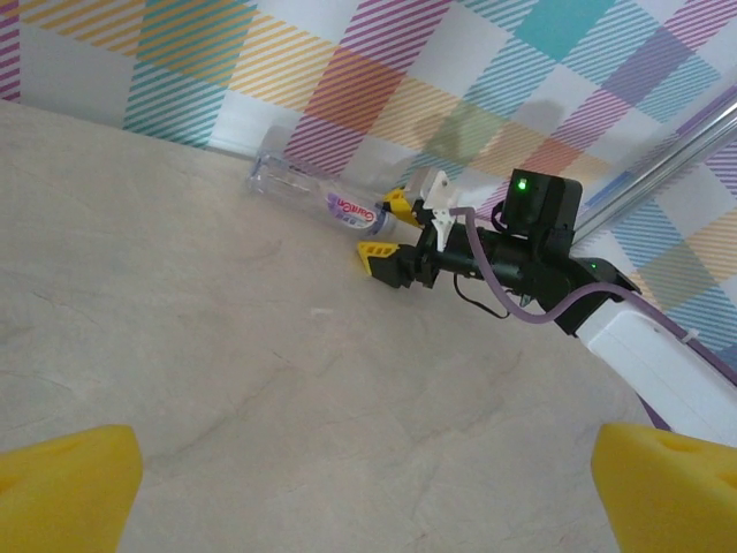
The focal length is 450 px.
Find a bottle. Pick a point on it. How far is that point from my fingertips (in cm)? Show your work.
Where the fingertips would meet: at (365, 449), depth ≈ 9.3 cm
Bottle: at (297, 184), depth ≈ 55.1 cm
Ahead = object depth - fingertip depth = 55.1 - 9.3 = 45.8 cm
Right of the fingertips ≈ -7.9 cm
Down from the fingertips ≈ -14.9 cm
Distance = √(ahead² + right² + down²) = √(45.8² + (-7.9)² + (-14.9)²) = 48.8 cm
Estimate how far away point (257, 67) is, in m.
0.459
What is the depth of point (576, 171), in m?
0.733
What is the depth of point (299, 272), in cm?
48.5
